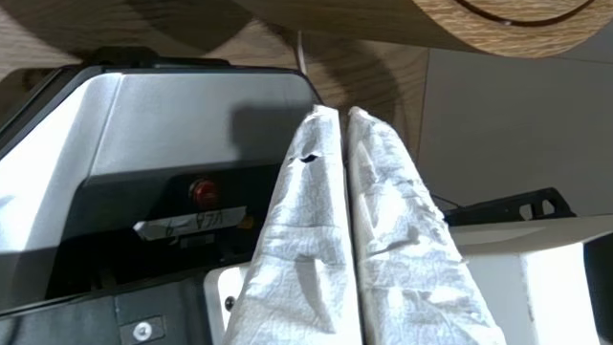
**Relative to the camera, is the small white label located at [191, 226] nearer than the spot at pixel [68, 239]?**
No

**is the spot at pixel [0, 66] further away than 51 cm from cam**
Yes

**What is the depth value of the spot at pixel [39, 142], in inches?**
I'd say 21.5 in.

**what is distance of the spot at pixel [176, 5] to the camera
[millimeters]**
It's roughly 902 mm from the lens.

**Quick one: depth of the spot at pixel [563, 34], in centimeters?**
It's roughly 38.8 cm from the lens.

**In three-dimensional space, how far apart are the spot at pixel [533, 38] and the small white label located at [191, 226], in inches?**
It's about 18.4 in.

